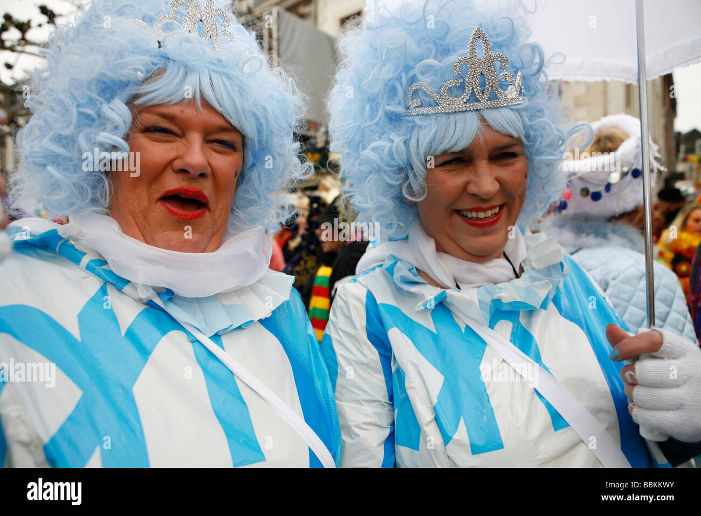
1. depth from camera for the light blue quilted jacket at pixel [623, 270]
Around 139.0 cm
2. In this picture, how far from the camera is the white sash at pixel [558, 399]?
Around 93.4 cm
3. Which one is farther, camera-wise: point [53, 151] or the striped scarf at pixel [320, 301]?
The striped scarf at pixel [320, 301]
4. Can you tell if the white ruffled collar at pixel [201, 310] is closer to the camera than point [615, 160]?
Yes
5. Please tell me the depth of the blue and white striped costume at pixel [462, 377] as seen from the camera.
Around 95.2 cm
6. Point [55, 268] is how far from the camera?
Around 86.5 cm
